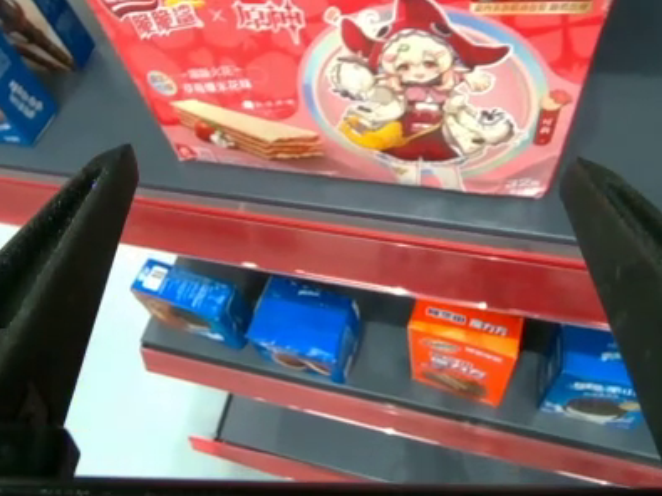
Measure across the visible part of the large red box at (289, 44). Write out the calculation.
Physical size ≈ 22.4 cm
Edges: (114, 44), (595, 44)
Size in the image = 595 - 114 = 481 px
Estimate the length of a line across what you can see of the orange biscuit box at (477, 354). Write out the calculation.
Physical size ≈ 10.2 cm
Edges: (410, 341), (515, 362)
Size in the image = sqrt((515 - 410)^2 + (362 - 341)^2) = 107 px
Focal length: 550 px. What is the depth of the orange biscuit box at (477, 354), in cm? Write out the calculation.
Depth = focal length * physical size / size in the image = 550 * 10.2 / 107 = 52.4 cm
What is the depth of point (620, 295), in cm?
10.4
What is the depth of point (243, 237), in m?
0.342
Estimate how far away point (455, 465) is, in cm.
96.9
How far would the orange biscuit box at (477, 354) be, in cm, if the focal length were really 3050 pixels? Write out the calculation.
Depth = focal length * physical size / size in the image = 3050 * 10.2 / 107 = 290.7 cm
